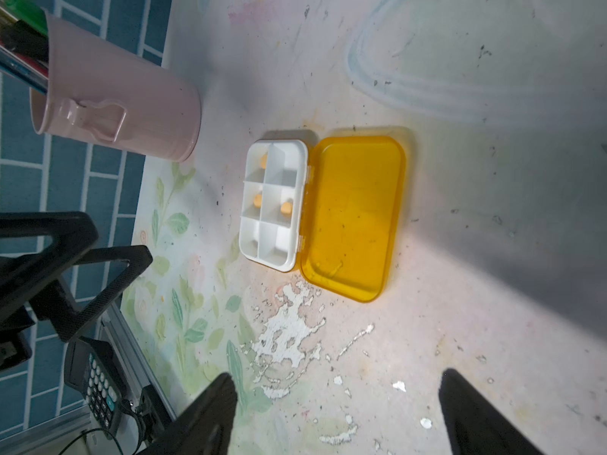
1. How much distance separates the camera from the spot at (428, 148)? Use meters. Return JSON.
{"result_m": 0.148}
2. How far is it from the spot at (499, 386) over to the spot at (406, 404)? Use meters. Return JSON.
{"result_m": 0.056}
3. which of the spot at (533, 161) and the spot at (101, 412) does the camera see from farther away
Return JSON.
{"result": "spot at (101, 412)"}
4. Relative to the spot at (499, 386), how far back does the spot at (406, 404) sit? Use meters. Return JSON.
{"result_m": 0.032}
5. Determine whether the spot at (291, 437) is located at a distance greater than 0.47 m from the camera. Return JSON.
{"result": false}
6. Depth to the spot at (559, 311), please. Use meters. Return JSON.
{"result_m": 0.108}
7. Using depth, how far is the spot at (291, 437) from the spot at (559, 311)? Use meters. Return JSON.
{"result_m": 0.214}
